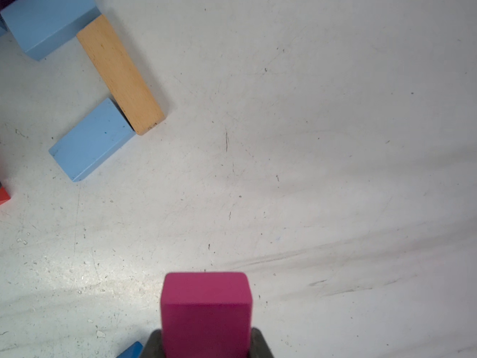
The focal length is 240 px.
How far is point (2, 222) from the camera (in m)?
0.201
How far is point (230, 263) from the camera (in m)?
0.217
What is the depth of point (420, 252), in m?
0.224
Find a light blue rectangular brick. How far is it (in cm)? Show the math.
Position in the image: (104, 132)
Opposite edges: (61, 167), (122, 115)
Span in pixels = sqrt((122 - 61)**2 + (167 - 115)**2) = 80 px
Real span ~ 5.9 cm
Depth = focal length * real span / span in pixels = 240 * 5.9 / 80 = 17.7 cm
